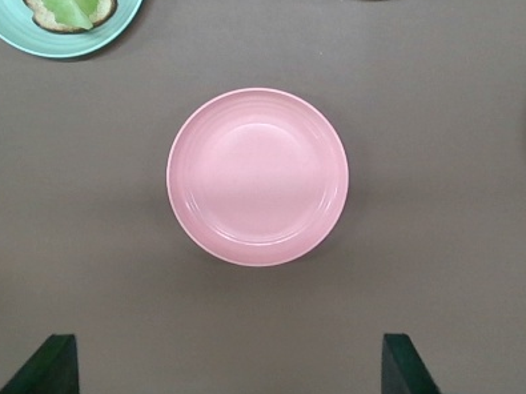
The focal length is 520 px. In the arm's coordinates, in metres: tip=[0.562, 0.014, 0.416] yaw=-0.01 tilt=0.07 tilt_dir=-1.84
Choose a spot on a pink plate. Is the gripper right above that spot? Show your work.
Pink plate: pixel (257, 168)
Where the gripper would land: (261, 148)
Offset right in the image ≈ -0.006 m
Offset up in the image ≈ -0.023 m
Image right, in the arm's axes = (cos(yaw), sin(yaw)) = (cos(-0.01), sin(-0.01)) = (1.000, -0.010)
Image up, in the arm's axes = (-sin(yaw), cos(yaw)) = (0.010, 1.000)
Move = offset right × image right + offset up × image up = -0.006 × (1.000, -0.010) + (-0.023) × (0.010, 1.000) = (-0.006, -0.023) m
New position = tip + move = (0.562, 0.014) + (-0.006, -0.023) = (0.556, -0.009) m
Distance to move = √((-0.006)² + (-0.023)²) = 0.024 m
Lined up (within 0.02 m)? 0.024 ≥ 0.02, so no
